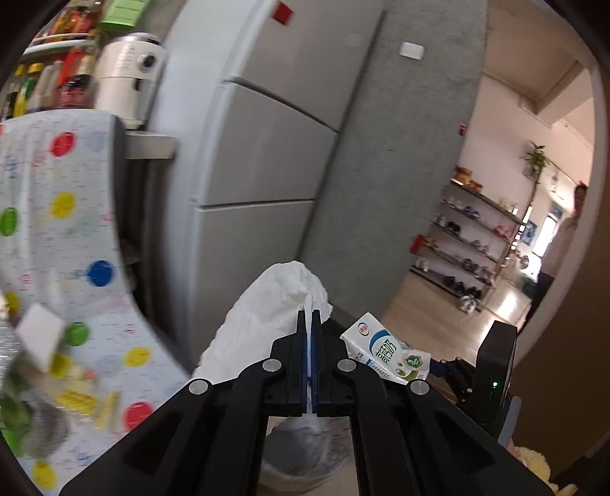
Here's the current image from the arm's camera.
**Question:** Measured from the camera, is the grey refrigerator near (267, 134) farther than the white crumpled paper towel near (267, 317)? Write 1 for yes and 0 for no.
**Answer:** 1

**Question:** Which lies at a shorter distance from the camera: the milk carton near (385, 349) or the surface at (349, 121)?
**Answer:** the milk carton near (385, 349)

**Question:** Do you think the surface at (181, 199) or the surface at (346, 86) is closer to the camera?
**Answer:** the surface at (181, 199)

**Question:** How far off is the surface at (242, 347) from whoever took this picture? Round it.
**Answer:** 14 centimetres

